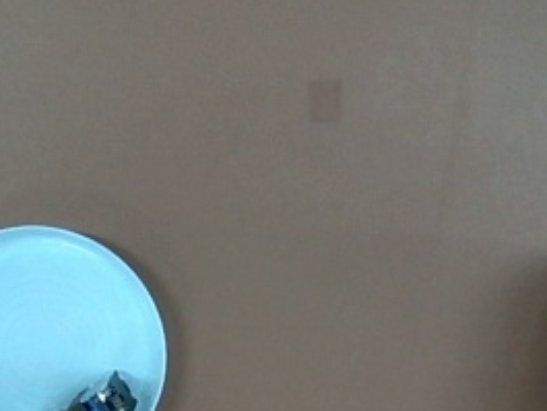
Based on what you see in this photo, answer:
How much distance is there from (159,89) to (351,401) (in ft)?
0.867

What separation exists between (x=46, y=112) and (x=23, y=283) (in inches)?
4.87

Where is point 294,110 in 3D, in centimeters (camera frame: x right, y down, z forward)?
(1.4, -6.5, 57.5)

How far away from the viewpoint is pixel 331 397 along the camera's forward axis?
58.2 cm

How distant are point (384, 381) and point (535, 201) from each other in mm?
169

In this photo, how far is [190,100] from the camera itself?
0.574 m

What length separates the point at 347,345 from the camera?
1.905ft

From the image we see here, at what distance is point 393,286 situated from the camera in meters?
0.579

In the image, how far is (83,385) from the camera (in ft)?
1.893

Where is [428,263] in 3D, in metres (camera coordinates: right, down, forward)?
(0.111, 0.043, 0.579)

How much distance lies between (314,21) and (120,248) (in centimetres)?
21.0

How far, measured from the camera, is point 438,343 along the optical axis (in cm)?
58.1

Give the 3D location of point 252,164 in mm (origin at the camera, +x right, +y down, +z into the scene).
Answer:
(-15, -28, 576)

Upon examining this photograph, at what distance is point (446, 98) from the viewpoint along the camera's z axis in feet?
1.888

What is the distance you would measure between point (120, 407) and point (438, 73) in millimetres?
324

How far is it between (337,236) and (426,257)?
0.216 feet

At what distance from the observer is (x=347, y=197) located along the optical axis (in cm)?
57.7

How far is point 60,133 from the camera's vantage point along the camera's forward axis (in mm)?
575
